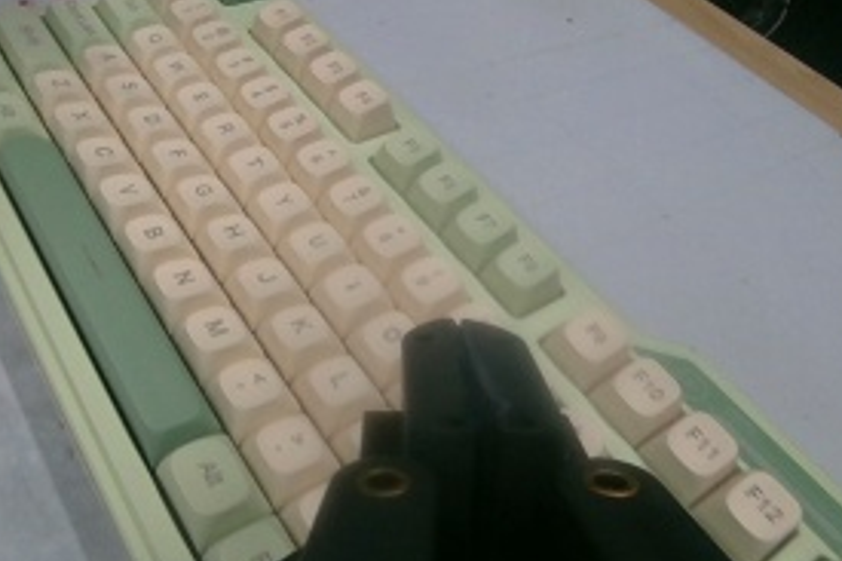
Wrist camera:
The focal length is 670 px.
Which side of the frame should the arm head for if it wants to avoid the green space bar: left or right?
1. right
2. left
1

A hand reaching in from which edge of the photo is more likely to knock the green space bar, left or right?
1. right
2. left
2

